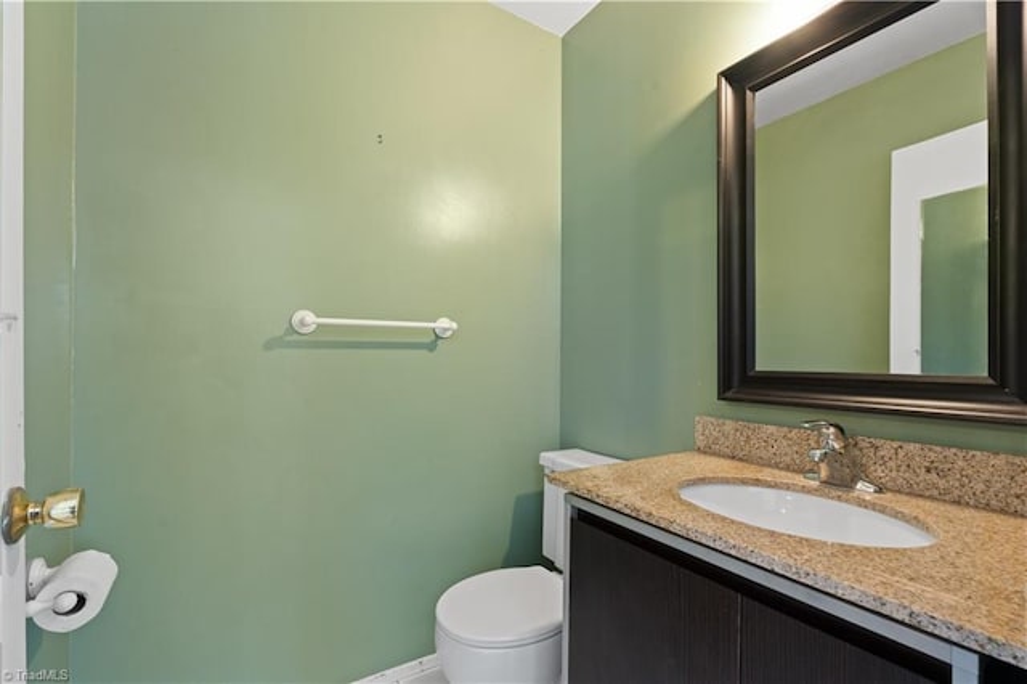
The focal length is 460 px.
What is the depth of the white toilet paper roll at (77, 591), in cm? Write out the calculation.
Endpoints: (27, 577), (117, 577)
True size: about 16.1 cm
Size in pixels = 117 - 27 = 90 px
Distance from the camera = focal length * true size / size in pixels = 460 * 16.1 / 90 = 82.3 cm
